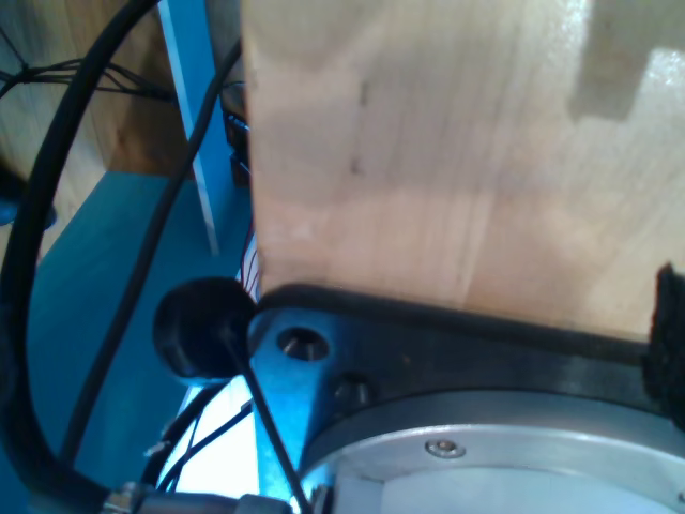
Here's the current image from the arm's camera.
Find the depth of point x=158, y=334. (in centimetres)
14.5 cm.

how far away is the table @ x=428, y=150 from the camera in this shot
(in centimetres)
10.6 cm.

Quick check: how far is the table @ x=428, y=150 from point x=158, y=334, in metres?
0.076 m.

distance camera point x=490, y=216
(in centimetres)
11.3 cm.

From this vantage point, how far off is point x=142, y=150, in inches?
47.2 in.

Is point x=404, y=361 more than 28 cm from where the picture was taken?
No.

